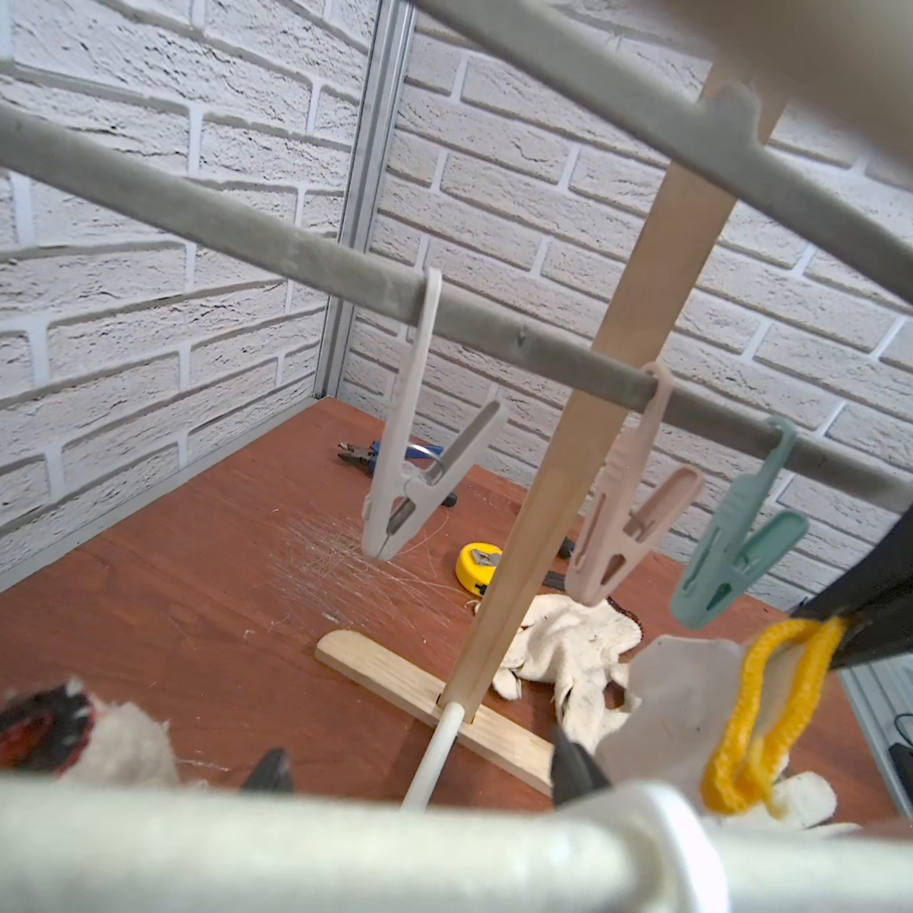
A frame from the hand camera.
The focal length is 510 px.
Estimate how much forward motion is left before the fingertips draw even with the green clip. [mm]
About 90mm
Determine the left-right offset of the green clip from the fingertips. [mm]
Right 109mm
